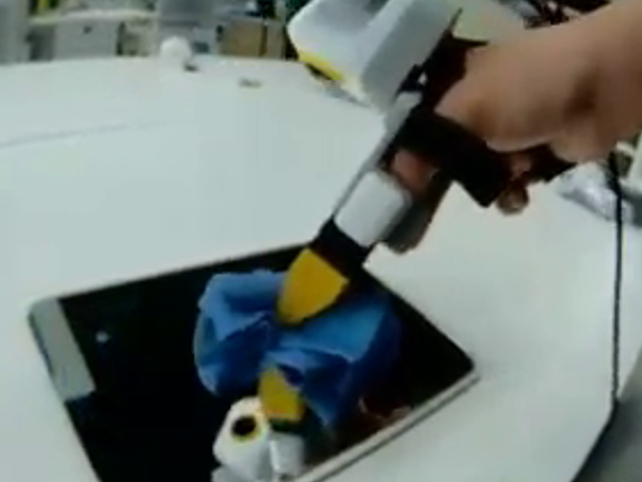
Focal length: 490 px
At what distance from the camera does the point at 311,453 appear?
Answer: 20.3cm
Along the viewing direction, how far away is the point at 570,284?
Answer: 45.6cm
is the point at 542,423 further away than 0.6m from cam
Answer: nope
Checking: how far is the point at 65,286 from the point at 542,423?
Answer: 30.8cm
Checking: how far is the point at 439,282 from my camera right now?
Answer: 38.4cm
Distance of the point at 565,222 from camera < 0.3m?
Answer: nope
